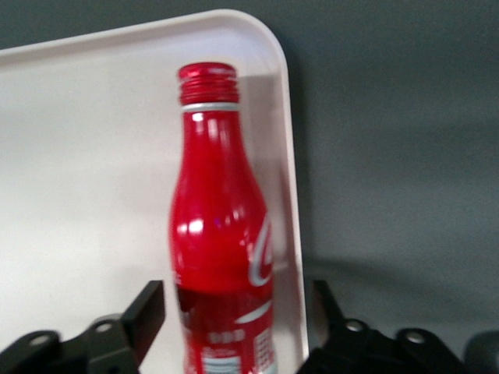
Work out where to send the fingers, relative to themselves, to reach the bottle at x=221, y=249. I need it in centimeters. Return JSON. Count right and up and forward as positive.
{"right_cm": -0.4, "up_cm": 2.9, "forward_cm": -2.2}
